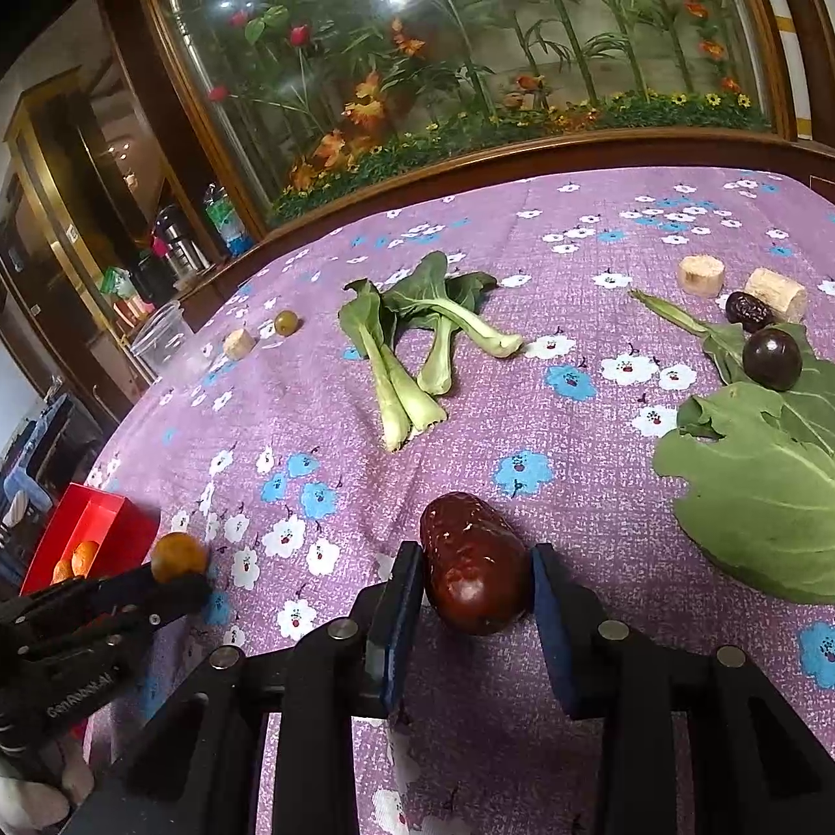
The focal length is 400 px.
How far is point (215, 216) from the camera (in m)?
1.05
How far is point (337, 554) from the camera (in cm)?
15.4
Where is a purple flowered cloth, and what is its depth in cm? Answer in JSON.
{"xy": [263, 456], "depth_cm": 21.8}
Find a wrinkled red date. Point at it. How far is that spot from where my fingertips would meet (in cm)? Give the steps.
Where the fingertips would meet: pixel (476, 558), depth: about 12.9 cm
Wrinkled red date: pixel (479, 574), depth: about 10.2 cm
Ahead = object depth - fingertip depth = 10.2 - 12.9 = -2.7 cm
Right of the fingertips: about 0.1 cm
Down from the fingertips: about -0.3 cm
Straight-line distance = sqrt(ahead^2 + right^2 + down^2) = sqrt((-2.7)^2 + 0.1^2 + (-0.3)^2) = 2.7 cm
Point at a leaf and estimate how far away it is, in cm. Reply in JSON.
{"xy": [798, 521], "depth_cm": 9.8}
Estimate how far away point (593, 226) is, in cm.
29.8
